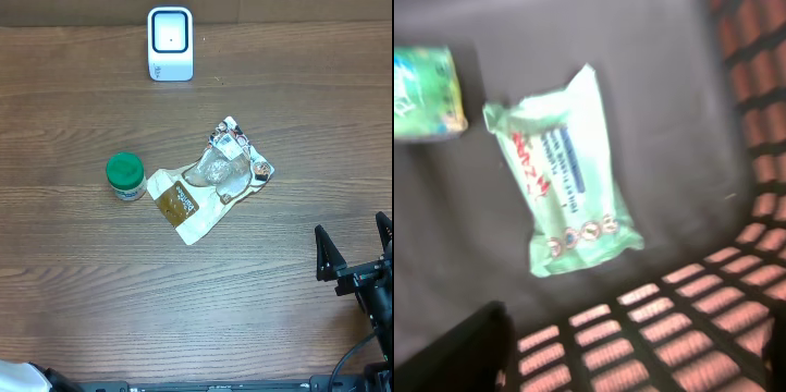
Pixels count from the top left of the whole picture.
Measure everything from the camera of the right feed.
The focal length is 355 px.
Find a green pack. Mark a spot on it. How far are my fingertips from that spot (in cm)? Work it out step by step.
Where the fingertips would meet: pixel (618, 322), depth ≈ 9.5 cm
Green pack: pixel (568, 175), depth ≈ 24.9 cm
Ahead = object depth - fingertip depth = 24.9 - 9.5 = 15.4 cm
Right of the fingertips ≈ -3.7 cm
Down from the fingertips ≈ -4.9 cm
Total distance = √(ahead² + right² + down²) = √(15.4² + (-3.7)² + (-4.9)²) = 16.6 cm
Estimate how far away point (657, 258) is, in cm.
27.6
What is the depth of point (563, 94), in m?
0.254
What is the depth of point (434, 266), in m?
0.237
